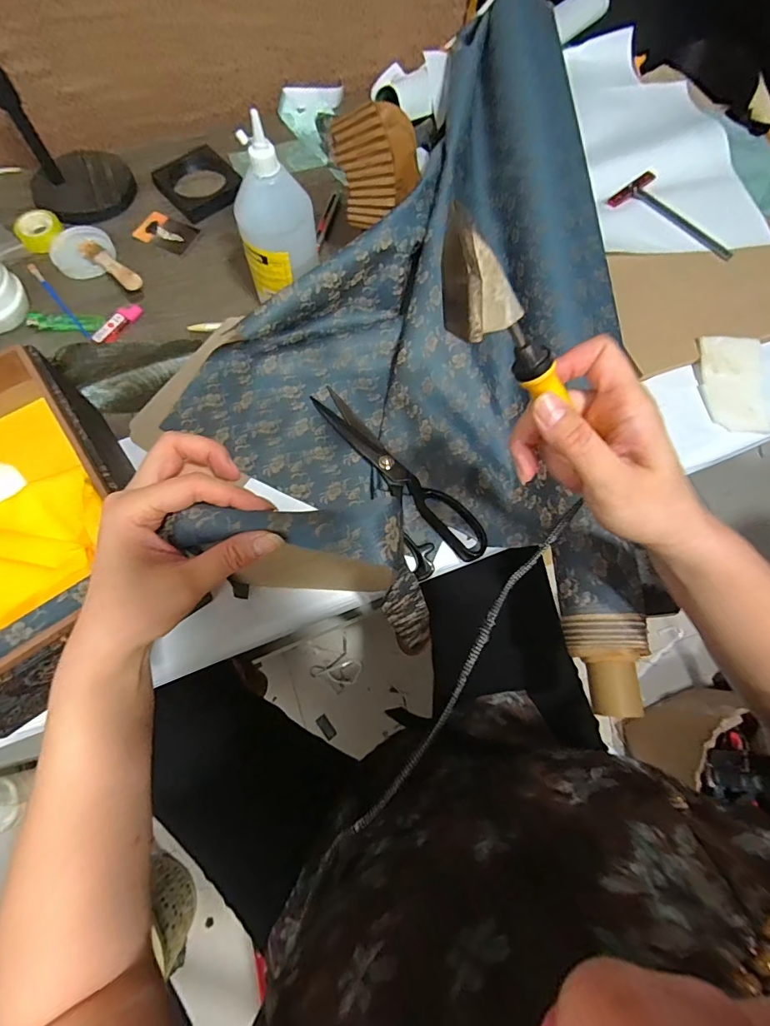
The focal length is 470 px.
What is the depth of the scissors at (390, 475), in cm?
49.6
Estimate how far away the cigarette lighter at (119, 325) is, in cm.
54.5
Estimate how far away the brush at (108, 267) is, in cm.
55.7
